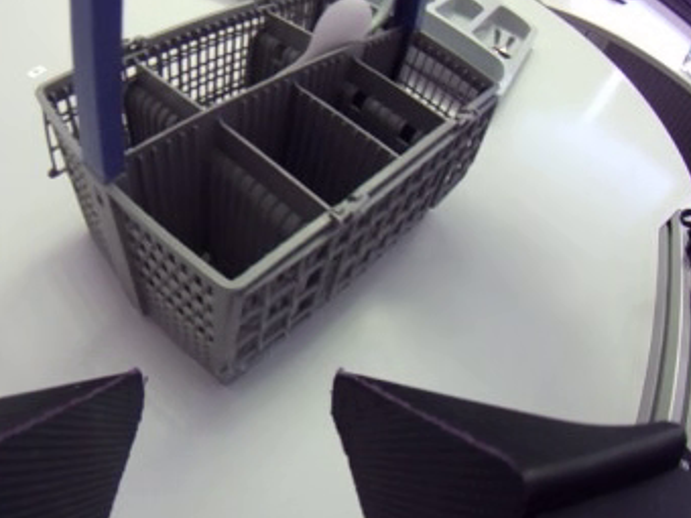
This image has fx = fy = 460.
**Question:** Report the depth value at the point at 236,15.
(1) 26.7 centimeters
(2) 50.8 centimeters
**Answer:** (1)

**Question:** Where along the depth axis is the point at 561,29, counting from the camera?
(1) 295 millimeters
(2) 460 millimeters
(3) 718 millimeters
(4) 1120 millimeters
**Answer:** (3)

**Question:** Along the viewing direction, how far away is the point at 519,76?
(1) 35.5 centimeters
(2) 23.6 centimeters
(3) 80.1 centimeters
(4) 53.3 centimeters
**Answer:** (4)

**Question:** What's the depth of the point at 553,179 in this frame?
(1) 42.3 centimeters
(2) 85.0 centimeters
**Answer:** (1)

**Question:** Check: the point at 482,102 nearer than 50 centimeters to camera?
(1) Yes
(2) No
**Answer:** (1)

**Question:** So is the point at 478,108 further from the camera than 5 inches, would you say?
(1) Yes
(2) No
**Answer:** (1)

